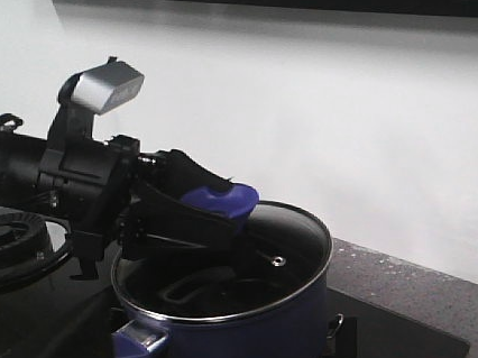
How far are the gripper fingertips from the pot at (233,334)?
About 266 millimetres from the pot at (233,334).
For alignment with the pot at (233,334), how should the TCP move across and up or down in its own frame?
Shift 56 millimetres left and 153 millimetres down.
